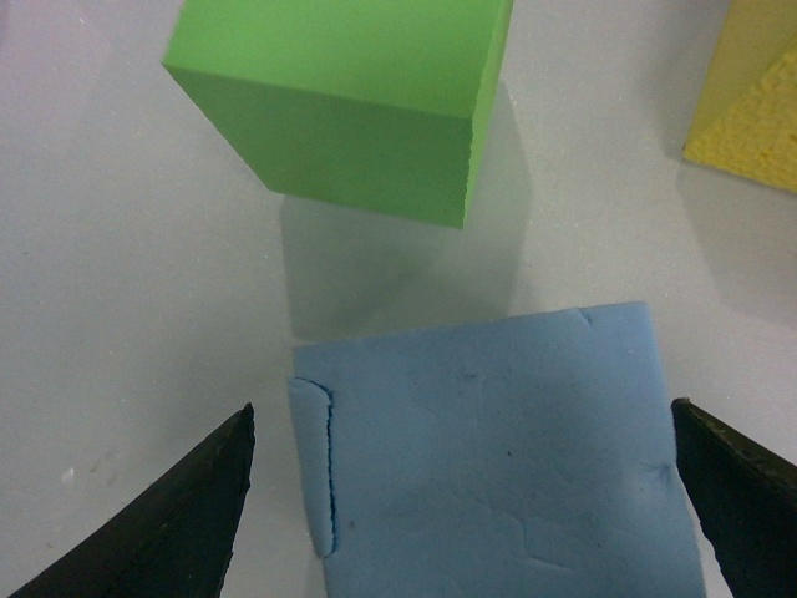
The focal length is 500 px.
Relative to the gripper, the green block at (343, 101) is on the left.
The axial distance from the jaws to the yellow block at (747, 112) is 51 millimetres.
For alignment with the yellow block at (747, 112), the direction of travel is right.
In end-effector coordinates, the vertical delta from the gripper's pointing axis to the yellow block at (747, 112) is 50 millimetres up.
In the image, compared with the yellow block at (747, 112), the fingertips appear lower.
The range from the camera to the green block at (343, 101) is 92 millimetres.
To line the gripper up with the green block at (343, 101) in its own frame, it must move 56 millimetres up.
